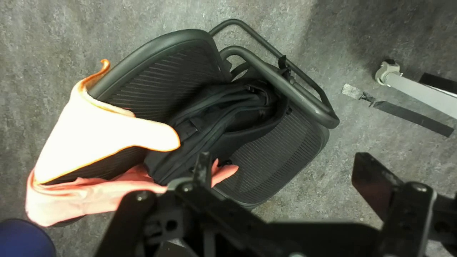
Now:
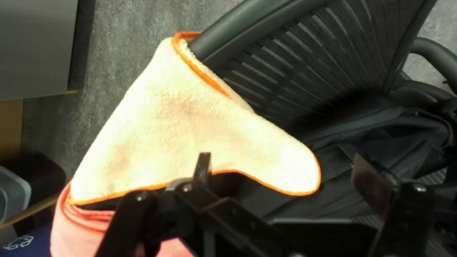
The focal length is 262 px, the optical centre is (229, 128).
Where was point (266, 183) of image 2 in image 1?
[152, 148]
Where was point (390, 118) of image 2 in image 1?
[215, 100]
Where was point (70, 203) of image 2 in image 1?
[37, 183]
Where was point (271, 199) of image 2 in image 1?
[158, 156]
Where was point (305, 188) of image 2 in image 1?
[171, 146]
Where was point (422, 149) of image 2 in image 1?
[230, 114]
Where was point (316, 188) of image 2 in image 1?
[179, 145]
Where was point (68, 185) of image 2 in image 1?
[32, 172]
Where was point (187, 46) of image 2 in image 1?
[87, 92]
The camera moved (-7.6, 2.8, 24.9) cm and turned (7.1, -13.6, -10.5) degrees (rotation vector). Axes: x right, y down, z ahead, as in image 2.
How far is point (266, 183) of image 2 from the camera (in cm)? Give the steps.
Match in image 1: (152, 148)
Lens distortion: small
Corrected for the turn = (152, 148) rotated by (-7.1, 13.6, 10.5) degrees = (210, 171)
Shift in x = 210 - 266 = -56 px
Pixels from centre = 210 - 229 = -19 px
Depth = (focal length * move right - pixels from centre * move ahead) / shift = (262 * (-7.6) - (-19) * 24.9) / (-56) = (-1991.2 - (-473.1)) / (-56) = -1518.1 / (-56) = 27.1 cm
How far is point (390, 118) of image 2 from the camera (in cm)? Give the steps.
Match in image 1: (215, 100)
Lens distortion: small
Corrected for the turn = (215, 100) rotated by (-7.1, 13.6, 10.5) degrees = (280, 136)
Shift in x = 280 - 390 = -110 px
Pixels from centre = 280 - 229 = 51 px
Depth = (focal length * move right - pixels from centre * move ahead) / shift = (262 * (-7.6) - 51 * 24.9) / (-110) = (-1991.2 - 1269.9) / (-110) = -3261.1 / (-110) = 29.6 cm
